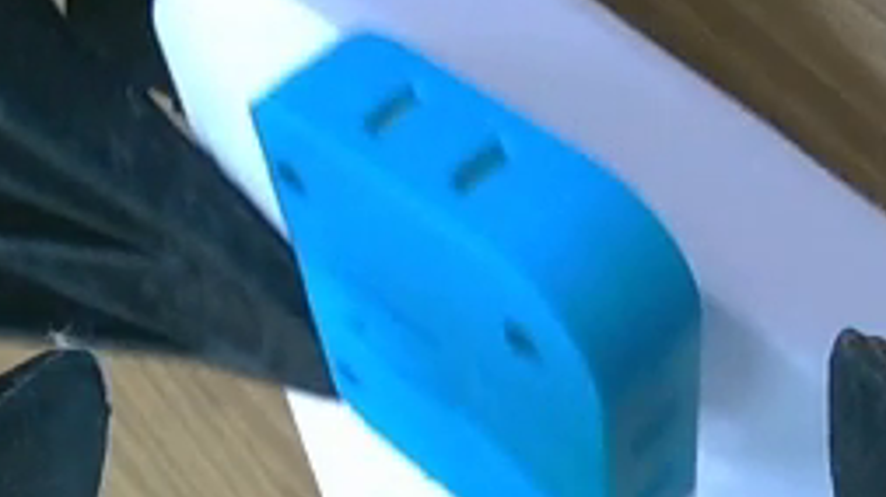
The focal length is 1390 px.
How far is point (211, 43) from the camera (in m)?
0.17
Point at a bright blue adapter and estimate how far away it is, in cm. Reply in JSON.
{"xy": [499, 295], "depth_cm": 14.1}
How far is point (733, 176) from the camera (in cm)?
18.0
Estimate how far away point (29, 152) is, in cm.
18.7
